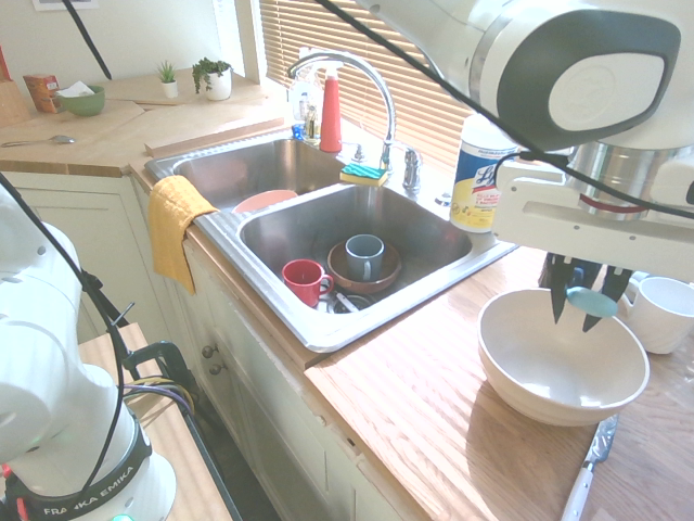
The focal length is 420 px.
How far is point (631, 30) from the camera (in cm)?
23.9
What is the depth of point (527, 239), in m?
0.418
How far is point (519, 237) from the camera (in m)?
0.421
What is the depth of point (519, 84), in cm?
25.9
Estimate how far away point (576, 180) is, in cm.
35.5
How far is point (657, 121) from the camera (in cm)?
29.1
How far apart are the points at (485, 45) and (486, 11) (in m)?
0.038
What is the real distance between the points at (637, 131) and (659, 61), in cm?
6.1
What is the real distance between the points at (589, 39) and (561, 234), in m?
0.199
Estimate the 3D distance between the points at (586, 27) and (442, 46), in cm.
12.9
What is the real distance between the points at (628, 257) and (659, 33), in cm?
19.9
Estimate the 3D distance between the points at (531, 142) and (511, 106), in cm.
3.1
